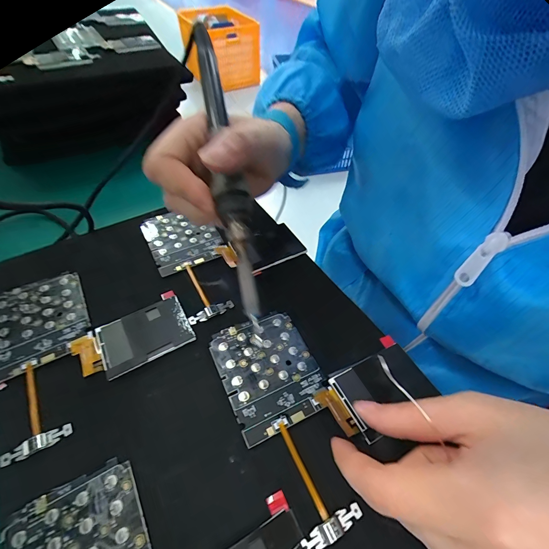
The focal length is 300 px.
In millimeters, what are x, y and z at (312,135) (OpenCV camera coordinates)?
(35, -128, 280)

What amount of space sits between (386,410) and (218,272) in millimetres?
171

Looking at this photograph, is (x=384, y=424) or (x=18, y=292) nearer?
(x=384, y=424)

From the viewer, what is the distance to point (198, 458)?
0.17 m

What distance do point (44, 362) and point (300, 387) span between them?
6.83 inches

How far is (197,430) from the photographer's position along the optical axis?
182 mm

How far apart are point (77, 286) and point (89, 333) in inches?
1.91

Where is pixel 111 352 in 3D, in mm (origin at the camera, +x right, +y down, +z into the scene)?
(-113, 54, 210)

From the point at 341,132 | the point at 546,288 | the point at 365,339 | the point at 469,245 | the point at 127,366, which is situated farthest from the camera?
the point at 341,132

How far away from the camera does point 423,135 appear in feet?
0.72

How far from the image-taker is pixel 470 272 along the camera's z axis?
169 mm

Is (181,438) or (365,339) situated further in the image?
(365,339)

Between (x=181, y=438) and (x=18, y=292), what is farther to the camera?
(x=18, y=292)

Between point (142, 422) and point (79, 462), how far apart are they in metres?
0.04

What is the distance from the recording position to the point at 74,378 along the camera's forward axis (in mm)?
198

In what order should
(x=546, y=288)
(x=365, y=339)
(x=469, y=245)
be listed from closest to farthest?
(x=546, y=288)
(x=469, y=245)
(x=365, y=339)

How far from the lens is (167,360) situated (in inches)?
8.28

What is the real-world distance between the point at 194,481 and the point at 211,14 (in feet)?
6.87

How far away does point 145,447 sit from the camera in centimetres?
17.4

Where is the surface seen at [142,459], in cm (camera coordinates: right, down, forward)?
(-7.4, 10.4, 17.0)

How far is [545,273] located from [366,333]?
11.1cm

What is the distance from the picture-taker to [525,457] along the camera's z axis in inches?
4.45

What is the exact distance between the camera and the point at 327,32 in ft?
0.92
